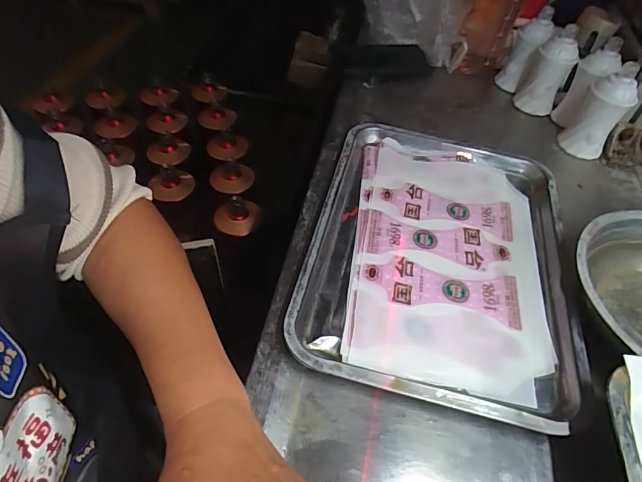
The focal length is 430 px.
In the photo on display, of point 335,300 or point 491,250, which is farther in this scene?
point 491,250

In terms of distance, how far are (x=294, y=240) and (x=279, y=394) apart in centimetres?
15.7

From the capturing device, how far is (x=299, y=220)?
45.6 centimetres

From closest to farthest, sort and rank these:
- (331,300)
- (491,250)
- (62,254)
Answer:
1. (62,254)
2. (331,300)
3. (491,250)

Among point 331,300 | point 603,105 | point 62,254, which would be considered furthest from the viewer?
point 603,105

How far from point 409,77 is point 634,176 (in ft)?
1.138

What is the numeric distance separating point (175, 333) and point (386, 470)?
0.599 feet

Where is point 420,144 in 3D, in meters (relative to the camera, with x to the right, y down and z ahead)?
(0.128, -0.125, 0.557)

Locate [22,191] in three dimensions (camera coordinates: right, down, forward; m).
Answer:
(-0.176, -0.029, 0.253)

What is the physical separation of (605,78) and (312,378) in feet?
1.753

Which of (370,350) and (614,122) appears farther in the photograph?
(614,122)

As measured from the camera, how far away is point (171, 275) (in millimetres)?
310

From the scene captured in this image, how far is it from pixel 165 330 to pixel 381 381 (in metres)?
0.168

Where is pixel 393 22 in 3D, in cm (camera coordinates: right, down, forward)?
(12.4, -37.3, 73.5)

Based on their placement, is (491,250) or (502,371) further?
(491,250)

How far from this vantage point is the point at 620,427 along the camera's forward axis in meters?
0.288

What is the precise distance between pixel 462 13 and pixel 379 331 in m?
0.594

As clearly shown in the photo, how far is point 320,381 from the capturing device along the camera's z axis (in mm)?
353

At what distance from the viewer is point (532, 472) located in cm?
32.5

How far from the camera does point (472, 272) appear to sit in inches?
17.36

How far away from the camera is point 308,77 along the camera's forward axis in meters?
0.955

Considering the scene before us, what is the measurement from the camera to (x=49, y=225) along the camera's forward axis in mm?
274

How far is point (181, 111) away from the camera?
3.010 feet
